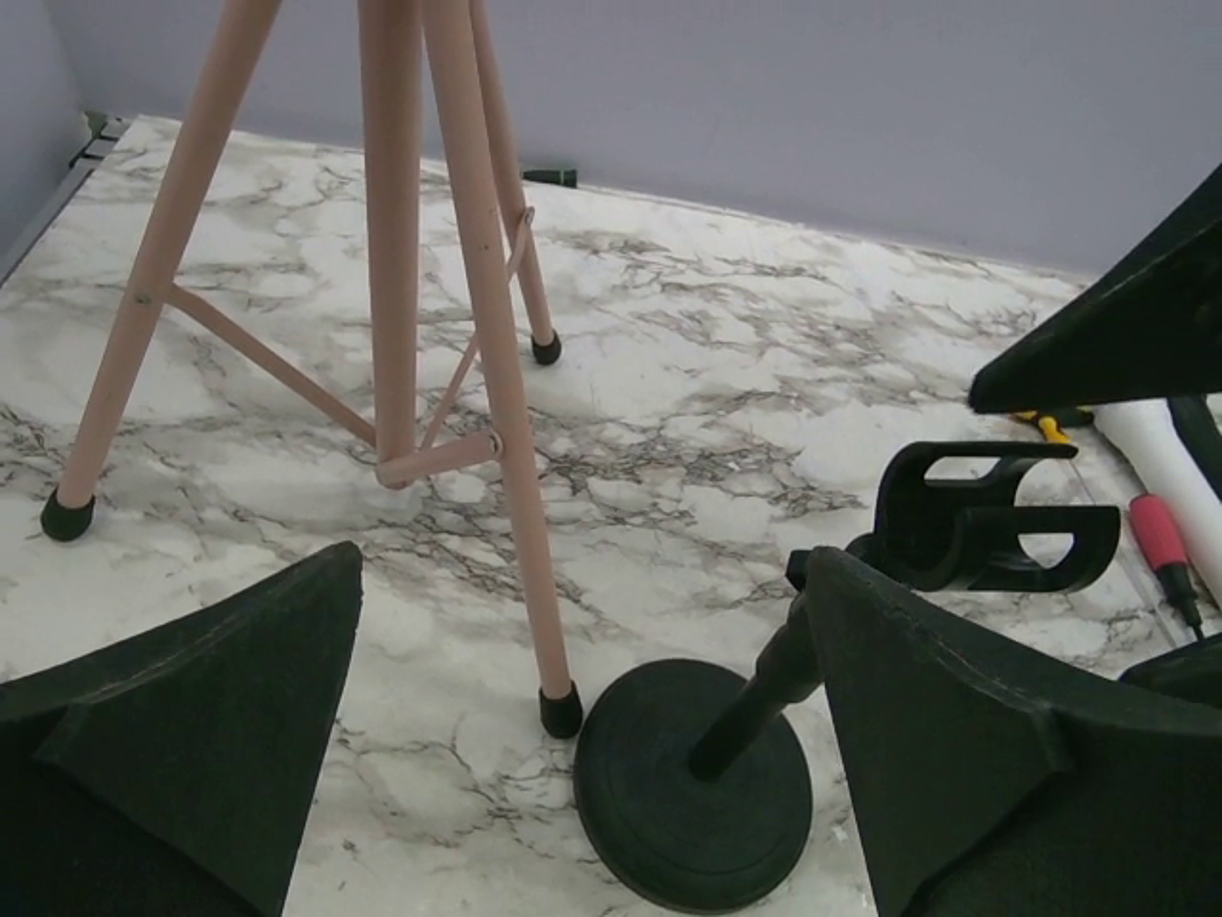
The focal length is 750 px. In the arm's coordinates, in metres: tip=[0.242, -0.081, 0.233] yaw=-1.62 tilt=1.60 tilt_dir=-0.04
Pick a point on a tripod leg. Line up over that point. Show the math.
Tripod leg: pixel (222, 75)
Spot straight below the gripper: (493, 857)
Gap right in the picture ~ -0.119 m
Gap up in the picture ~ 0.155 m
Picture right, in the arm's axes = (cos(yaw), sin(yaw)) = (cos(-1.62), sin(-1.62)) = (-0.049, -0.999)
Picture up, in the arm's axes = (-sin(yaw), cos(yaw)) = (0.999, -0.049)
Move = gap right * picture right + gap up * picture up = -0.119 * (-0.049, -0.999) + 0.155 * (0.999, -0.049) = (0.161, 0.111) m
Goal = tip + move = (0.242, -0.081) + (0.161, 0.111) = (0.403, 0.030) m
Length of the move = sqrt(0.161**2 + 0.111**2) = 0.196 m
Lined up to begin with (within 0.02 m)? 0.196 >= 0.02, so no
